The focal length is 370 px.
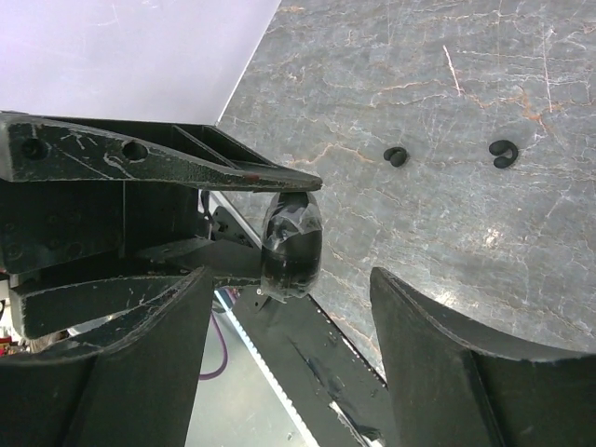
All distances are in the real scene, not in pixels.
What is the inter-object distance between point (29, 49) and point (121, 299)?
1.869 feet

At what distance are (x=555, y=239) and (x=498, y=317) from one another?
0.082 m

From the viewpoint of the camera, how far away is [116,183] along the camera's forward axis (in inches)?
6.60

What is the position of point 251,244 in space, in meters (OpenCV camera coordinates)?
(-0.067, 0.030, 0.549)

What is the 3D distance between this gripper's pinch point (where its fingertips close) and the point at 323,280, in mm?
317

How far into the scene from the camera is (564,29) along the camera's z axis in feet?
1.085

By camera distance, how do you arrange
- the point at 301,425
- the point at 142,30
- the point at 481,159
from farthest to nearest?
the point at 142,30 > the point at 301,425 > the point at 481,159

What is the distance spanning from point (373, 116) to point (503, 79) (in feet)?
0.477

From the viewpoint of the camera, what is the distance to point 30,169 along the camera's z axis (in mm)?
124

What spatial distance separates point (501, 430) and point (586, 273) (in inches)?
11.96

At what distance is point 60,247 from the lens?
0.152 m

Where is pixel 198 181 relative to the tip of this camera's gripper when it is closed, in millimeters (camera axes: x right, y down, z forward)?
(-39, -39, 3)

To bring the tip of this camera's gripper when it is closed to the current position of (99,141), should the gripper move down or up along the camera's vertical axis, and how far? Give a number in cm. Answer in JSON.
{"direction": "up", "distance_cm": 5.2}

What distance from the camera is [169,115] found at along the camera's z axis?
2.319 feet

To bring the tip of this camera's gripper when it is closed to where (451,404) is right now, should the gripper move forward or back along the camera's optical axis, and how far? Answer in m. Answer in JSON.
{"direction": "back", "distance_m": 0.076}

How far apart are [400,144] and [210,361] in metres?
0.429

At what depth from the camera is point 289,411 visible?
1.495ft

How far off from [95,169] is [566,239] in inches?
13.63

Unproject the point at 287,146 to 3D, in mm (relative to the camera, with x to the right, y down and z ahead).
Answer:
(-14, -117, 549)

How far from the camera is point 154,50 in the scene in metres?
0.626

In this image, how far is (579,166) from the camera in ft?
1.000

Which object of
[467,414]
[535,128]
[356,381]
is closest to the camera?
[467,414]

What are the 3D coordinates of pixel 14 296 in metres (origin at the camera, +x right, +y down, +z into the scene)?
(-0.109, 0.028, 0.139)

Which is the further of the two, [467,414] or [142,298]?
[142,298]

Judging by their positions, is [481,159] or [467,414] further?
[481,159]

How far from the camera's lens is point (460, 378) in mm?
68

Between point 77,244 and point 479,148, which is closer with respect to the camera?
point 77,244
